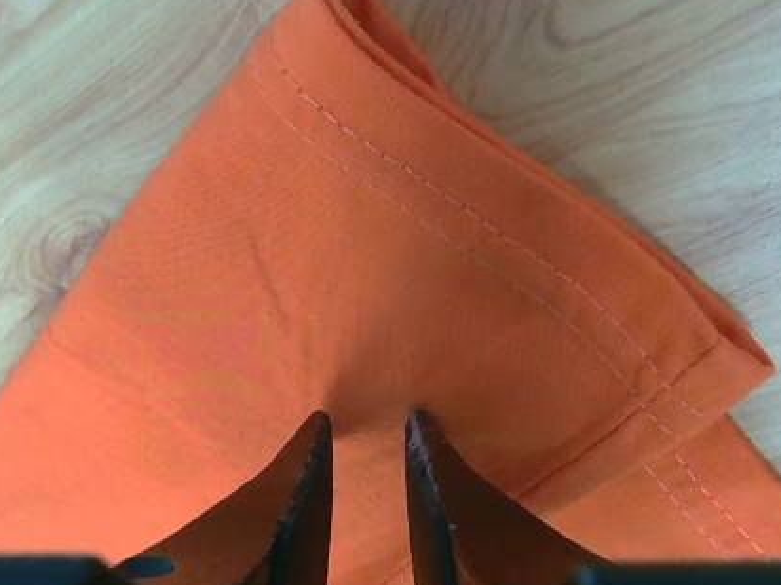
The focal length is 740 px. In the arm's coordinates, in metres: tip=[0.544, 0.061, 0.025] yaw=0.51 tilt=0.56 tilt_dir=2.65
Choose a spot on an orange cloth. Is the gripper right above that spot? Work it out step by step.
Orange cloth: pixel (339, 249)
Where the gripper would land: (380, 421)
Offset right in the image ≈ -0.008 m
Offset up in the image ≈ 0.038 m
Image right, in the arm's axes = (cos(yaw), sin(yaw)) = (cos(0.51), sin(0.51)) = (0.873, 0.488)
Image up, in the arm's axes = (-sin(yaw), cos(yaw)) = (-0.488, 0.873)
Move = offset right * image right + offset up * image up = -0.008 * (0.873, 0.488) + 0.038 * (-0.488, 0.873) = (-0.026, 0.029) m
Goal = tip + move = (0.544, 0.061) + (-0.026, 0.029) = (0.518, 0.090) m
Length of the move = sqrt((-0.026)^2 + 0.029^2) = 0.039 m
Lined up (within 0.02 m)? 0.039 >= 0.02, so no
